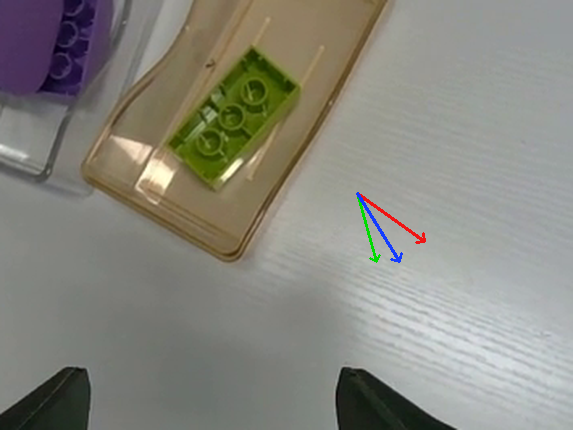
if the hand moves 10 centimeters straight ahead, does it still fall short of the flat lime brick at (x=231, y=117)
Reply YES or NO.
YES
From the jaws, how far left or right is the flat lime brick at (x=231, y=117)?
right by 0.9 centimeters
